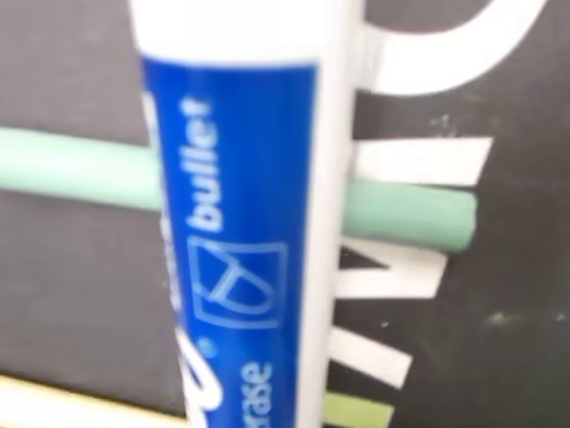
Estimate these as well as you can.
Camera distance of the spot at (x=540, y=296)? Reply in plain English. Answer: Close to 9.0 cm.
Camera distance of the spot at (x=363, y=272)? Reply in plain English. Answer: Close to 9.0 cm.
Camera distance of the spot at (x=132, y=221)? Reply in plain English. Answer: Close to 8.9 cm.
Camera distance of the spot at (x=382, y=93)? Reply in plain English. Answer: Close to 8.0 cm.
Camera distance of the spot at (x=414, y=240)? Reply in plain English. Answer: Close to 7.8 cm.
